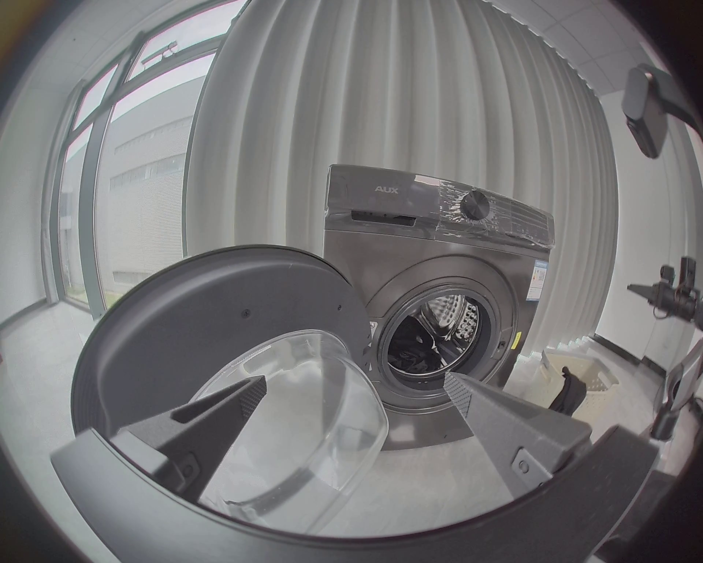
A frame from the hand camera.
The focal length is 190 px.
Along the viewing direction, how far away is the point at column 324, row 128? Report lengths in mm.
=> Approximately 614 mm.
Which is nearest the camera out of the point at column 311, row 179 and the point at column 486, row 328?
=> The point at column 486, row 328.
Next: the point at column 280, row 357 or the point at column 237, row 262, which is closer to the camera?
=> The point at column 237, row 262.
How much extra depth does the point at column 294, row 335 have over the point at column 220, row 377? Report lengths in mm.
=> Approximately 65 mm.
